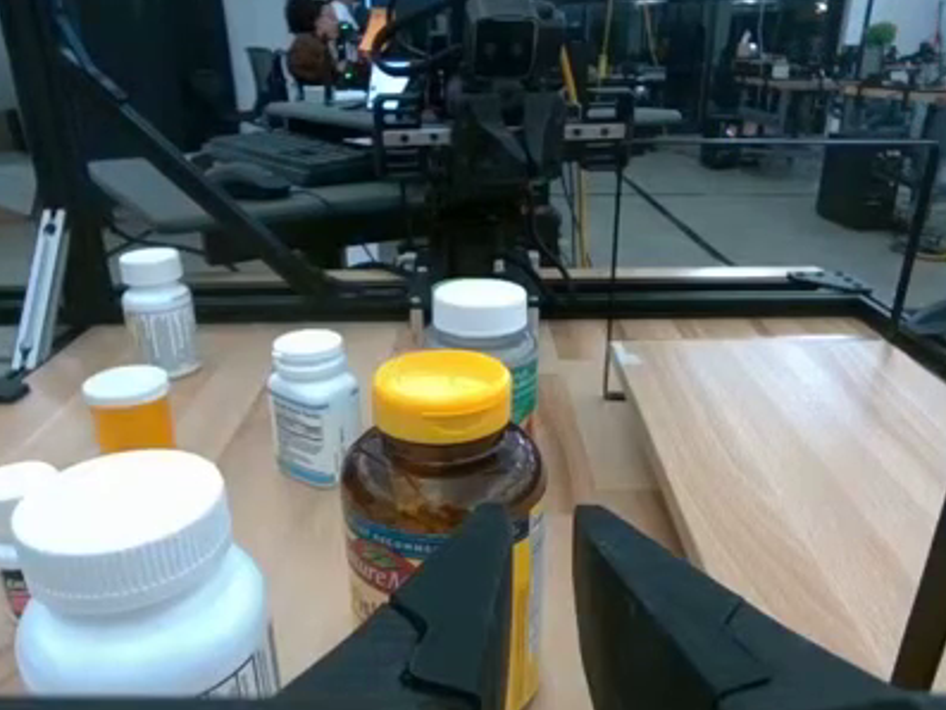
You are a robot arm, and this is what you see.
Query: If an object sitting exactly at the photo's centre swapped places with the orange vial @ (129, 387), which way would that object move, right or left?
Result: left
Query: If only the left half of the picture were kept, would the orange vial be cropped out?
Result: no
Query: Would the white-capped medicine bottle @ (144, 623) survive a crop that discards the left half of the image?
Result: no
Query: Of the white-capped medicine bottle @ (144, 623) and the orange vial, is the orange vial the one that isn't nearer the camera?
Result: yes
